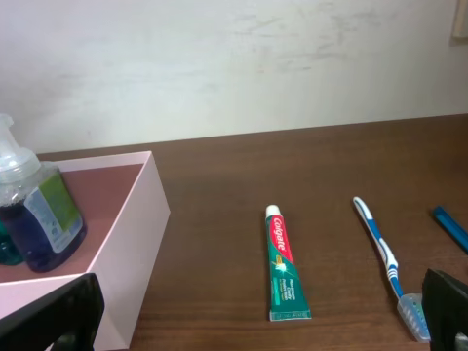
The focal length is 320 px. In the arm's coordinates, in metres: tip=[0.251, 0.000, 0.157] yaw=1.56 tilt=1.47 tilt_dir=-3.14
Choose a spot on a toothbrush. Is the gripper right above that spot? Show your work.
Toothbrush: at (415, 310)
Spot straight below the gripper: below the picture
Error right in the picture ~ 0.045 m
Error up in the picture ~ -0.008 m, ignoring height (the point only appears above the landing spot because of the viewpoint)
Picture right, in the arm's axes = (cos(yaw), sin(yaw)) = (cos(1.56), sin(1.56)) = (0.011, 1.000)
Picture up, in the arm's axes = (-sin(yaw), cos(yaw)) = (-1.000, 0.011)
Move = error right * picture right + error up * picture up = 0.045 * (0.011, 1.000) + (-0.008) * (-1.000, 0.011) = (0.008, 0.045) m
Goal = tip + move = (0.251, 0.000) + (0.008, 0.045) = (0.259, 0.045) m
Length of the move = sqrt(0.008**2 + 0.045**2) = 0.046 m
Lined up (within 0.02 m)? 0.046 >= 0.02, so no
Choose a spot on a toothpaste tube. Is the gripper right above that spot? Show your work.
Toothpaste tube: at (290, 306)
Spot straight below the gripper: below the picture
Error right in the picture ~ 0.015 m
Error up in the picture ~ 0.112 m
Picture right, in the arm's axes = (cos(yaw), sin(yaw)) = (cos(1.56), sin(1.56)) = (0.011, 1.000)
Picture up, in the arm's axes = (-sin(yaw), cos(yaw)) = (-1.000, 0.011)
Move = error right * picture right + error up * picture up = 0.015 * (0.011, 1.000) + 0.112 * (-1.000, 0.011) = (-0.112, 0.016) m
Goal = tip + move = (0.251, 0.000) + (-0.112, 0.016) = (0.139, 0.016) m
Length of the move = sqrt((-0.112)**2 + 0.016**2) = 0.113 m
Lined up (within 0.02 m)? 0.113 >= 0.02, so no
